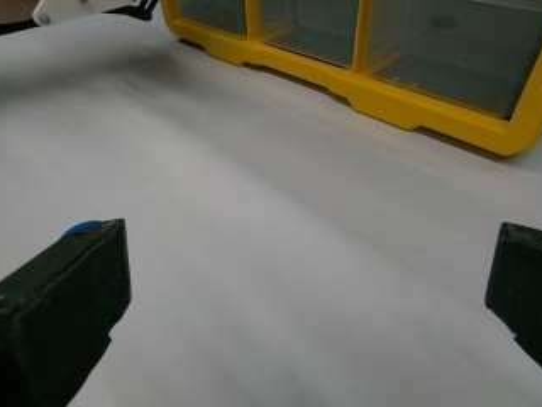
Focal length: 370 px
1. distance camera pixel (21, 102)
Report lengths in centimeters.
around 34.7 cm
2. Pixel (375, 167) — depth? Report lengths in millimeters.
around 248 mm
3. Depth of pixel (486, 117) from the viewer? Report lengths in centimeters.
around 24.1 cm
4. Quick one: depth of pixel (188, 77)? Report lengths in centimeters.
around 36.5 cm
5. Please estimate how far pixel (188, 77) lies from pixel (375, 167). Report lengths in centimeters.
around 21.7 cm
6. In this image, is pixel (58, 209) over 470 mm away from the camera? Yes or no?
no
